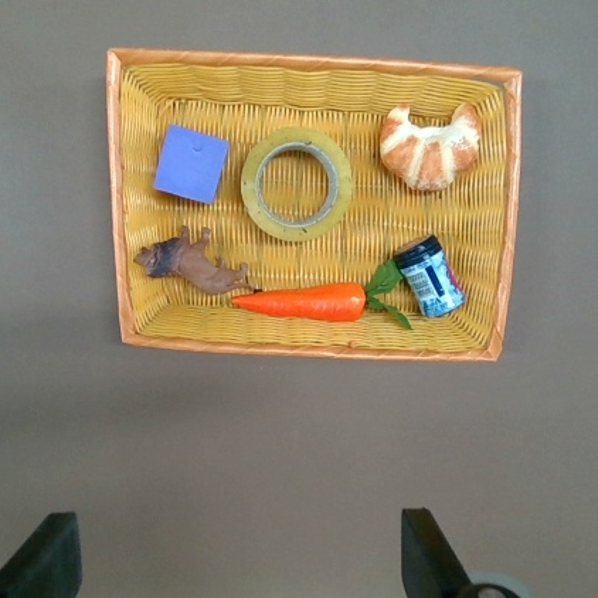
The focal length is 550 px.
When pixel columns are numbered from the right, which object has the smaller column index, the brown toy animal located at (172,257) or the tape?
Options: the brown toy animal | the tape
Answer: the tape
If only the left half of the picture were kept, would the brown toy animal be cropped out?
Options: yes | no
Answer: no
If this shot were displayed mirrored, like a selfie preview, is the carrot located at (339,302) on the right or left of the purple cube located at (192,162)?
Options: right | left
Answer: left
Starting at the tape in the picture, which direction, left or right, leads horizontally to the purple cube located at (192,162)?
Options: right | left
Answer: left
If paint floods the photo upward from the bottom, does the carrot stay clear of it longer than the purple cube located at (192,162)?
Options: no | yes
Answer: no
